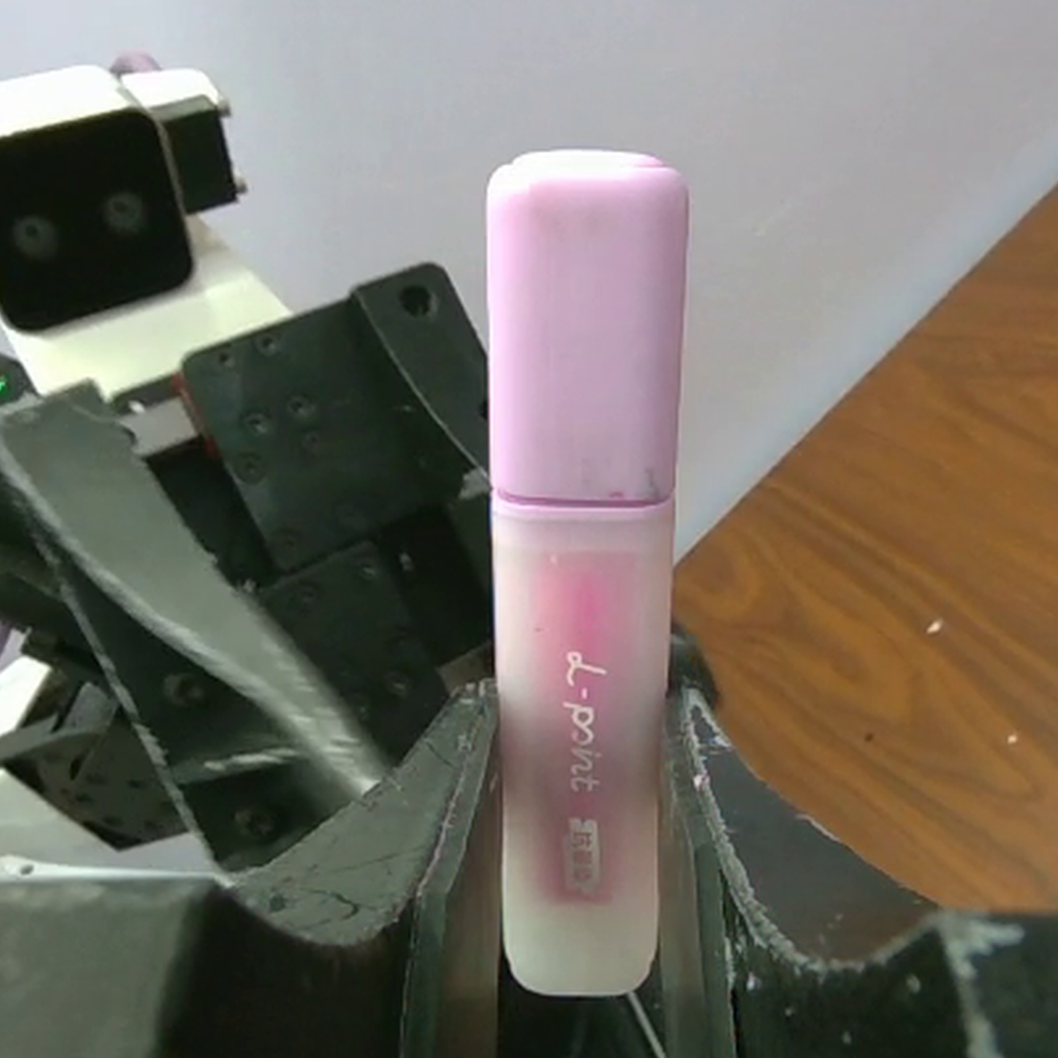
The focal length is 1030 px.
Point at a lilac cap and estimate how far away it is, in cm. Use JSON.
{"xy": [585, 223], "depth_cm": 11.5}
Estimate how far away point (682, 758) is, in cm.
11.3
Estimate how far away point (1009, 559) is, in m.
0.541
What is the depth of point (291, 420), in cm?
21.6
